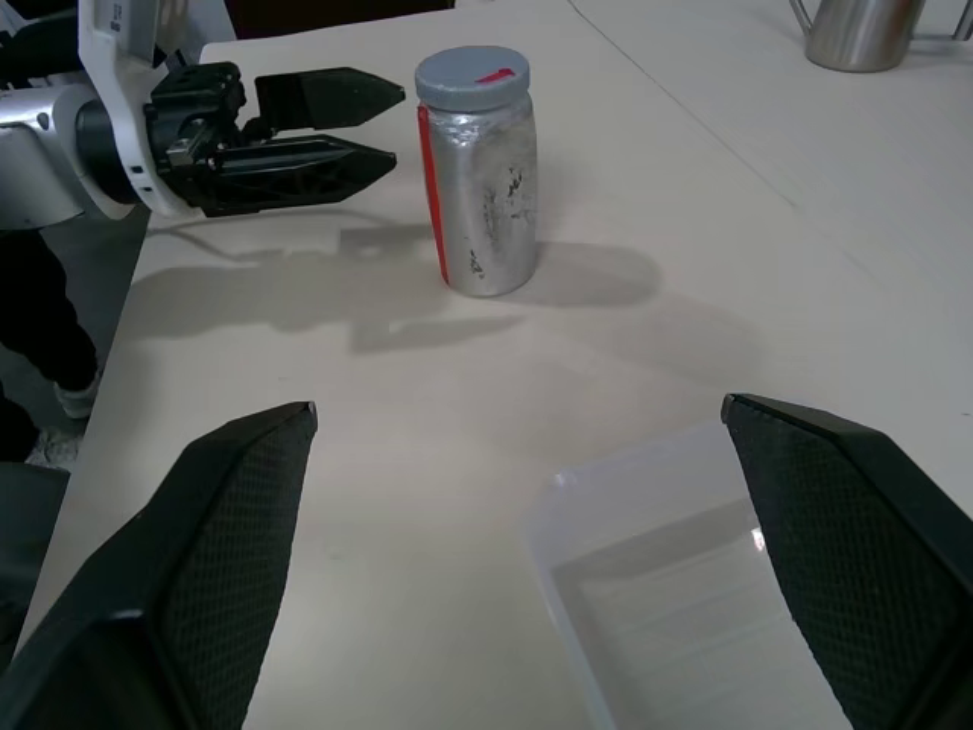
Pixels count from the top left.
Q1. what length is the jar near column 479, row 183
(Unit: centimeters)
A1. I'd say 12.4 centimeters.

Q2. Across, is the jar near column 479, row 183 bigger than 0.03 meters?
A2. yes

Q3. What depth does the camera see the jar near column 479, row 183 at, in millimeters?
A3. Around 286 millimeters.

